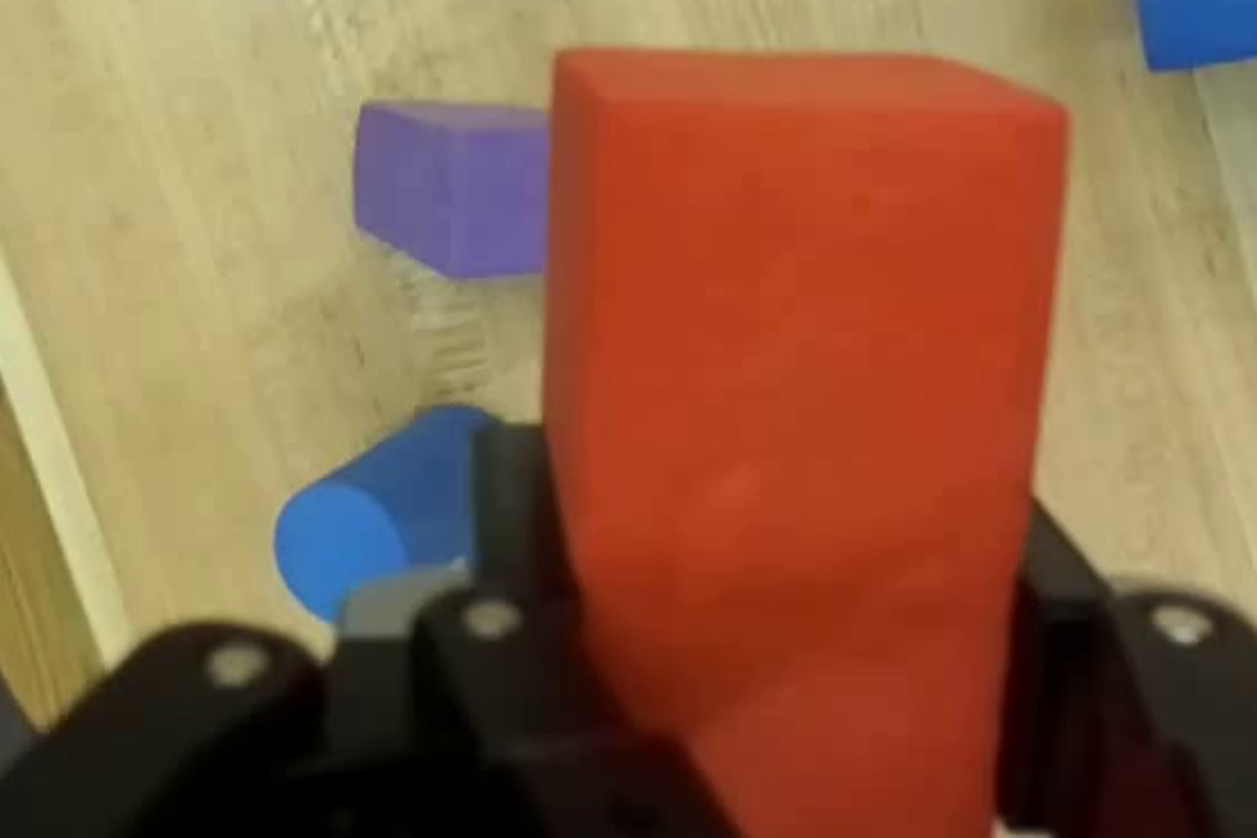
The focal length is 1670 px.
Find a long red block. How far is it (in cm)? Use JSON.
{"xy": [802, 222], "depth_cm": 12.6}
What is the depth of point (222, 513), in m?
0.522
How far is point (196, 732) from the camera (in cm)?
10.8
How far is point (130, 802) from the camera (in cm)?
10.2
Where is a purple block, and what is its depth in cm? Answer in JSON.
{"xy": [447, 160], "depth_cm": 40.5}
